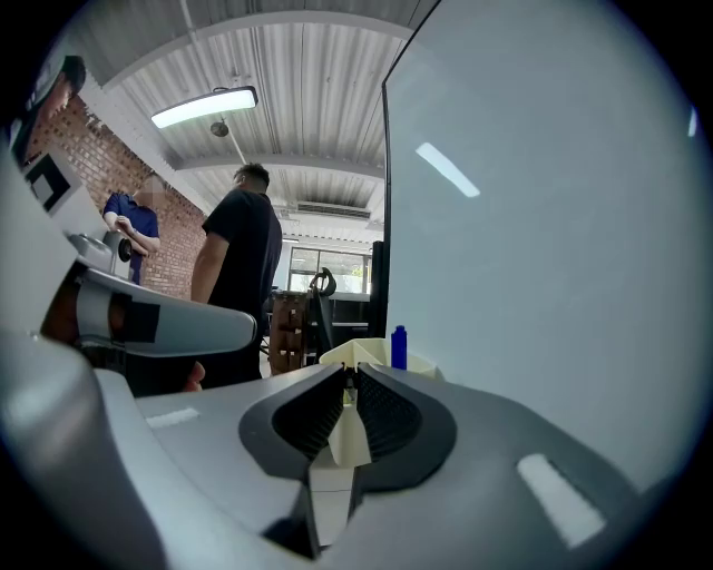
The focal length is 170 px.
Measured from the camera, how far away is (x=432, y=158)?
0.586 ft

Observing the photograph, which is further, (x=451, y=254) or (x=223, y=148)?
(x=223, y=148)

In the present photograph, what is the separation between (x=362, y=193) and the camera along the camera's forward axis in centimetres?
277.5

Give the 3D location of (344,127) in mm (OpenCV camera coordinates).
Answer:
(-125, -1736, 1486)

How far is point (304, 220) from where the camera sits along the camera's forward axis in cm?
313.4

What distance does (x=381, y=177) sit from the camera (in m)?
2.11

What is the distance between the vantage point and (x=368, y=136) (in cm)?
160.5

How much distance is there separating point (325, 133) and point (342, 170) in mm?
531

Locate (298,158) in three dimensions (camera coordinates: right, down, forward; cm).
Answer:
(-76.5, -163.7, 186.5)

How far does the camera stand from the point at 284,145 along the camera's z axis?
5.569 feet

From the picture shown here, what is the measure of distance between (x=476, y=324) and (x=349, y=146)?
2401mm

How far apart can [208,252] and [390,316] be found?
2.109ft

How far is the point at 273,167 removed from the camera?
73.17 inches

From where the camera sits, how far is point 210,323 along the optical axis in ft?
0.25

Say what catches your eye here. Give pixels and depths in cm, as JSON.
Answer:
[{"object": "blue marker", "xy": [399, 347], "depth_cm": 13.5}]

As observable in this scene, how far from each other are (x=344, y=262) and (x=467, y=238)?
4180 millimetres

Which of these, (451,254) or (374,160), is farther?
(374,160)
